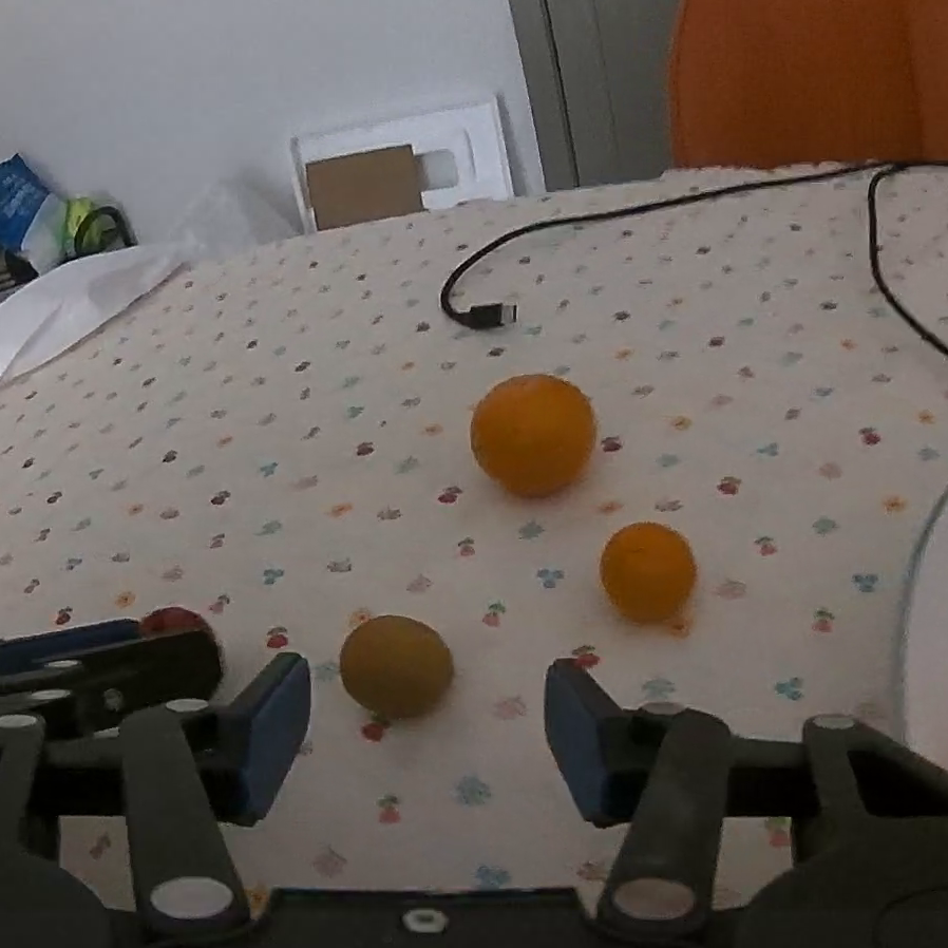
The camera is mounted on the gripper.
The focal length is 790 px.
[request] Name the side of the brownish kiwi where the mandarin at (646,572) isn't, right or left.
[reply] left
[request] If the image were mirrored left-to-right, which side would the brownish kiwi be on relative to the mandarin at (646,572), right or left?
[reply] right
